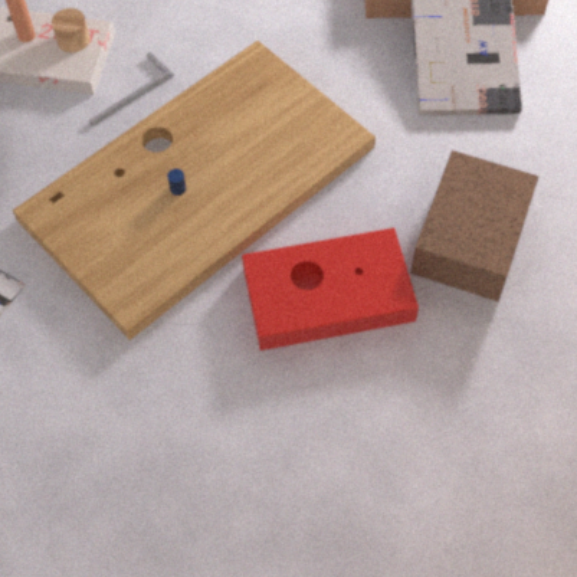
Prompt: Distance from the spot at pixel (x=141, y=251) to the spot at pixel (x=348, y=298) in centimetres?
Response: About 13.0 centimeters

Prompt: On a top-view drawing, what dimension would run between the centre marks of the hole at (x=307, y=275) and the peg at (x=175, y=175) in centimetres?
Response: About 10.4 centimeters

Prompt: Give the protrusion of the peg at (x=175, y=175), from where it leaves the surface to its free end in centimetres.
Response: About 1.5 centimeters

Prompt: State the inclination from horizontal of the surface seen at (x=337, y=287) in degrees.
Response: About 0°

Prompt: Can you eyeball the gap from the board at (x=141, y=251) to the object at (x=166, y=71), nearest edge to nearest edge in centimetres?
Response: About 2.2 centimeters

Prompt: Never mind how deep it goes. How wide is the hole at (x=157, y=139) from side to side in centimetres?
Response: About 2.1 centimeters

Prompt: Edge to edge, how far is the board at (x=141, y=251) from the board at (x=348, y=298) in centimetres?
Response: About 0.9 centimeters

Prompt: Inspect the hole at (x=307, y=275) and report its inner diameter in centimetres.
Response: About 2.0 centimeters

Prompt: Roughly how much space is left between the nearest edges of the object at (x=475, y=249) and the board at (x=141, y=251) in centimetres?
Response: About 5.1 centimeters

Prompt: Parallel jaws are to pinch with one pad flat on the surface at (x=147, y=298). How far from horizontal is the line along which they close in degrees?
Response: About 90°

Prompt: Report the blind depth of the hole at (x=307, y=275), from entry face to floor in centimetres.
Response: About 1.2 centimeters

